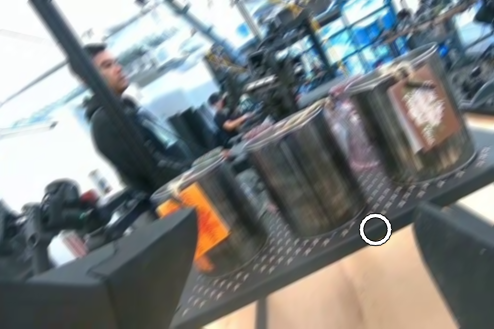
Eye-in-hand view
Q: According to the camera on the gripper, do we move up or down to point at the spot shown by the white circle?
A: Down, in the image.
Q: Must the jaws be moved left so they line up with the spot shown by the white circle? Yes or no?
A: No
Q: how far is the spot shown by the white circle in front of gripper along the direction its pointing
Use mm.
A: 86 mm or so.
